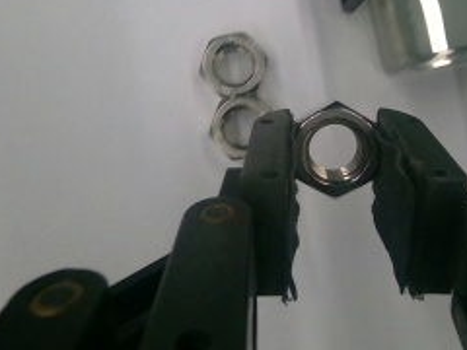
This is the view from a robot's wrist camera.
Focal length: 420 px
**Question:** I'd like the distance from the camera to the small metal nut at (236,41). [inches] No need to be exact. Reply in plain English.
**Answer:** 6 inches or so.

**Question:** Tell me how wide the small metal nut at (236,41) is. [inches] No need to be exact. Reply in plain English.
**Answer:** 1 inch, roughly.

